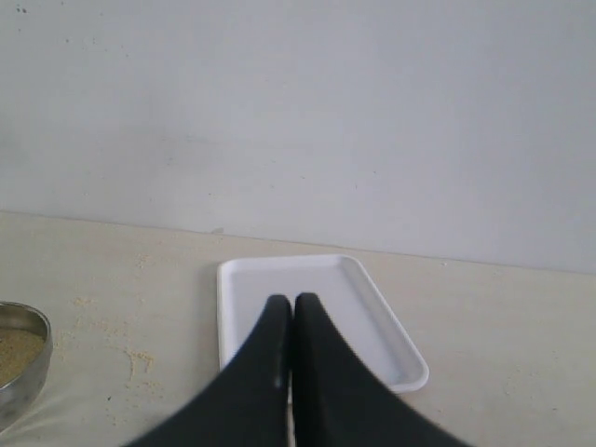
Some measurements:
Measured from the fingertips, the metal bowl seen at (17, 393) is 0.314 metres away.
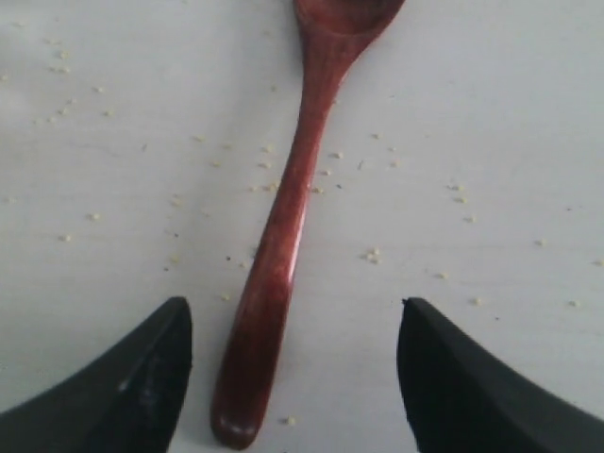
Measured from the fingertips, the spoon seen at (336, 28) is 0.107 metres away.
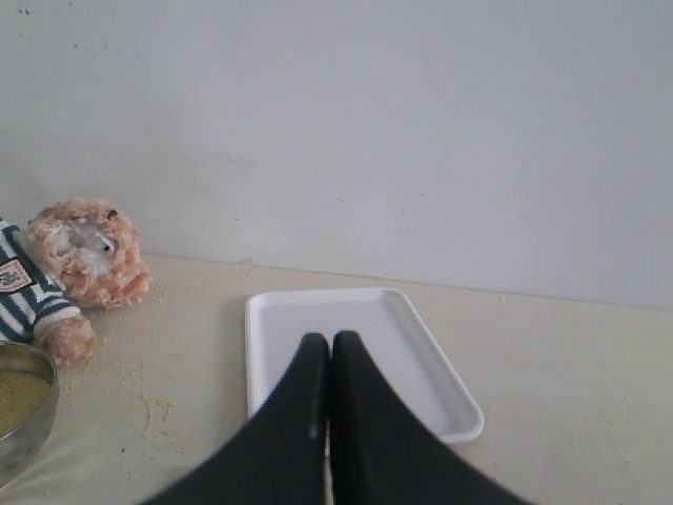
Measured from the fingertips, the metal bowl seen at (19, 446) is 0.316 metres away.
